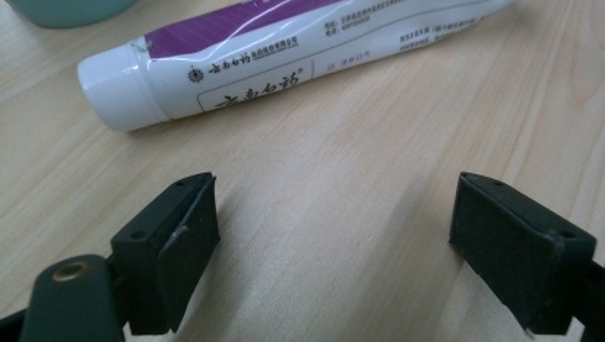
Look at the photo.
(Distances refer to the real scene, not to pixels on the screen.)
pixel (387,46) → pixel (395,282) length:
9 centimetres
pixel (368,272) / pixel (181,95) distance:
8 centimetres
shallower of pixel (579,94) and pixel (463,295):
Pixel (463,295)
pixel (82,170) camera distance:
12 centimetres
